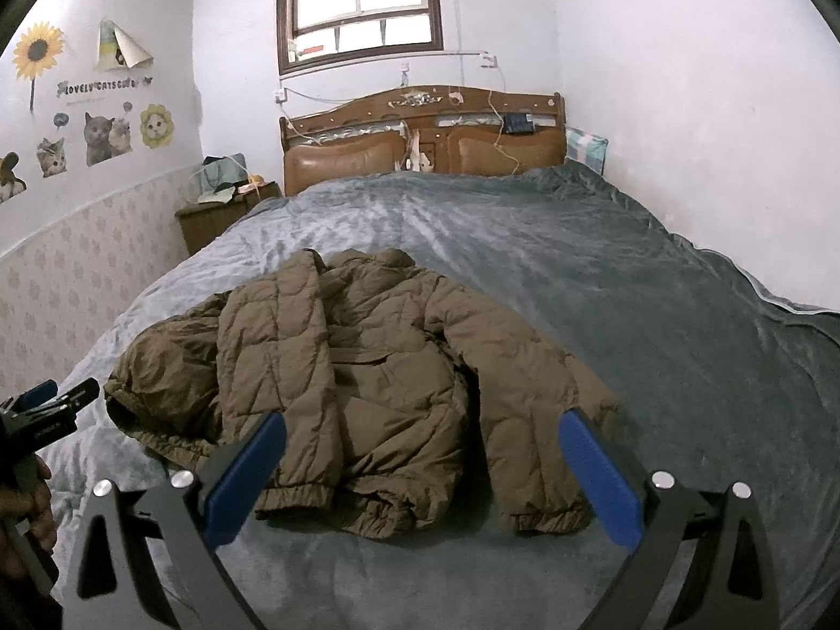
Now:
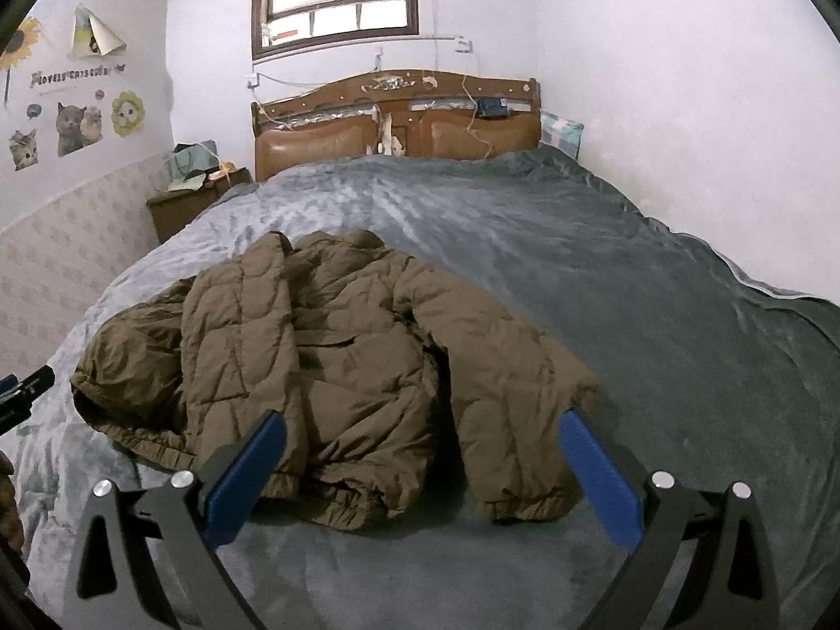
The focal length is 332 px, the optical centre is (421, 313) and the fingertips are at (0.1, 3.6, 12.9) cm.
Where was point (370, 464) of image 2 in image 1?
[402, 477]
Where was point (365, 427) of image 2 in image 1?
[398, 442]
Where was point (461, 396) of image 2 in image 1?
[489, 415]
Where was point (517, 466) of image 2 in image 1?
[540, 481]
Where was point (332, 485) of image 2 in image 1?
[364, 496]
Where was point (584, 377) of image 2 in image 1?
[606, 397]
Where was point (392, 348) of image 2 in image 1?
[424, 367]
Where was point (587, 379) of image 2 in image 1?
[609, 398]
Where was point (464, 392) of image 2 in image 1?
[493, 411]
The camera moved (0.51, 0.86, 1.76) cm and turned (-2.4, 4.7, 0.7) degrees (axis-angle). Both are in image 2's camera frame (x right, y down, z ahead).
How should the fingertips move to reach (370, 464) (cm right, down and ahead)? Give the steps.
In image 1: (402, 477)
Lens distortion: small
With the camera's turn undone = (402, 477) rotated by (2.4, -4.7, -0.7) degrees = (377, 462)
Disparity in x = 377 − 370 = 7 px, too small to triangulate
Estimated depth ≈ 26.3 cm
Right of the camera ≈ -4.5 cm
Down from the camera ≈ 13.0 cm
Offset = (right, down, depth) − fingertips = (-4.5, 13.0, 26.3) − (0.1, 3.6, 12.9) = (-4.6, 9.4, 13.4) cm
Would the fingertips close on that exact spot? no
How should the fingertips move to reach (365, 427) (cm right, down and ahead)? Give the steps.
In image 1: (398, 442)
Lens distortion: small
With the camera's turn undone = (398, 442) rotated by (2.4, -4.7, -0.7) degrees = (372, 428)
Disparity in x = 372 − 365 = 7 px, too small to triangulate
Estimated depth ≈ 27.9 cm
Right of the camera ≈ -5.0 cm
Down from the camera ≈ 10.1 cm
Offset = (right, down, depth) − fingertips = (-5.0, 10.1, 27.9) − (0.1, 3.6, 12.9) = (-5.1, 6.5, 15.0) cm
Would the fingertips close on that exact spot? no
